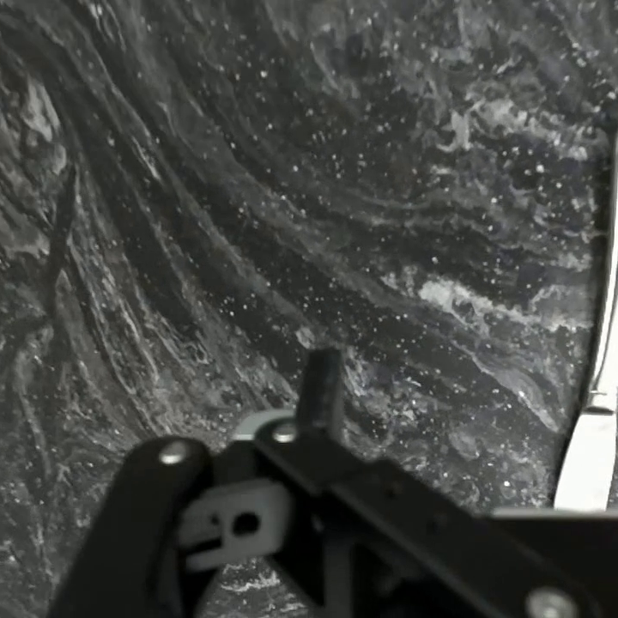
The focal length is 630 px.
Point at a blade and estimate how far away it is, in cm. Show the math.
Position in the image: (584, 479)
Opposite edges: (564, 457), (614, 466)
Span in pixels = sqrt((614 - 564)^2 + (466 - 457)^2) = 51 px
Real span: about 2.0 cm
Distance from the camera = focal length * real span / span in pixels = 630 * 2.0 / 51 = 24.7 cm
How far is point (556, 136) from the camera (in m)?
0.228
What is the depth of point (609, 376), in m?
0.241
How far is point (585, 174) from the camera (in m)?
0.230
